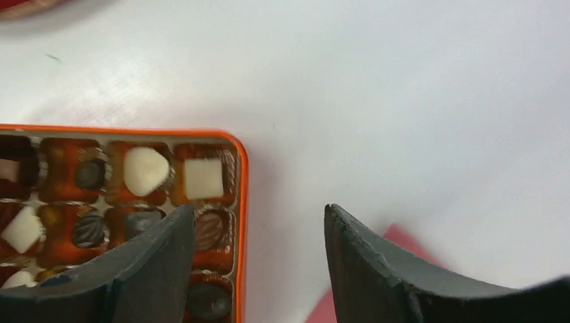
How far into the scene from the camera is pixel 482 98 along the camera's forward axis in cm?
29.6

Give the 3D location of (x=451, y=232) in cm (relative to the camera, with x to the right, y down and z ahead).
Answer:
(13.0, 5.6, 29.3)

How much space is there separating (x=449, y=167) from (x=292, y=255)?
5.52 inches

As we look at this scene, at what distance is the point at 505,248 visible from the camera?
29.7 centimetres

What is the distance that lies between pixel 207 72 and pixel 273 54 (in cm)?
5.3

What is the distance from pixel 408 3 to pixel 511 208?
0.589 feet

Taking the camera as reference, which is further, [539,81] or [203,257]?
[539,81]

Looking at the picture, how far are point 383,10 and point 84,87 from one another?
0.777ft

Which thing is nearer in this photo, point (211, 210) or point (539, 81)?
point (211, 210)

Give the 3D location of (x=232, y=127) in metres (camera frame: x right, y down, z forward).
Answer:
(-0.041, -0.026, 0.279)

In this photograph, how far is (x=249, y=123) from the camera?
28.0 centimetres

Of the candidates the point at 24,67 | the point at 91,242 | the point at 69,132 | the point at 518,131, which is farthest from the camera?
the point at 518,131

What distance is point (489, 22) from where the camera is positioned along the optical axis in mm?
296

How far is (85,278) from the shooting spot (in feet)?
0.234

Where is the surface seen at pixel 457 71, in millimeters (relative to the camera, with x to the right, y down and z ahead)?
(134, -70, 294)

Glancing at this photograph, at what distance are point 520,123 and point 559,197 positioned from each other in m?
0.067

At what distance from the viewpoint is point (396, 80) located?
0.951 ft

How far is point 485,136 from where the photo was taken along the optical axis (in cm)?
29.6

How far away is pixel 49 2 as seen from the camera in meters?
0.247

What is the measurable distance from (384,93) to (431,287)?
0.786 ft

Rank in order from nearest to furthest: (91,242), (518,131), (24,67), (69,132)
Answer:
1. (69,132)
2. (91,242)
3. (24,67)
4. (518,131)

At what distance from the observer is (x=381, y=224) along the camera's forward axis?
28.9cm

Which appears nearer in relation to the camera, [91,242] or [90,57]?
[91,242]
